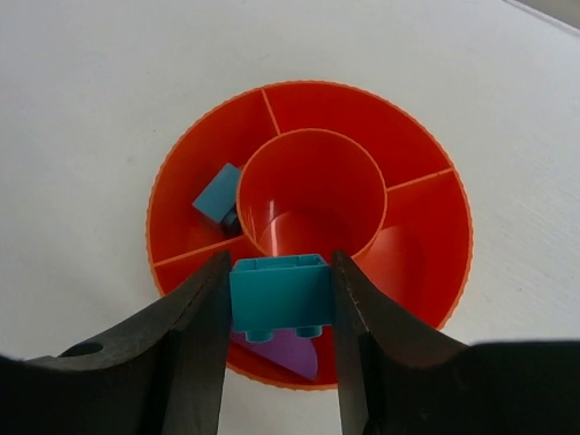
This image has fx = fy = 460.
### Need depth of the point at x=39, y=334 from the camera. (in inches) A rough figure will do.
11 inches

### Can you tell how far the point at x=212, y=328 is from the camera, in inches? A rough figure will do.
4 inches

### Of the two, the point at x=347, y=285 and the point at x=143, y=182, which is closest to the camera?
The point at x=347, y=285

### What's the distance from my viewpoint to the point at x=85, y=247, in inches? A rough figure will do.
12 inches

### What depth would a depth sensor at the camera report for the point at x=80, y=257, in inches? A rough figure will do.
12 inches

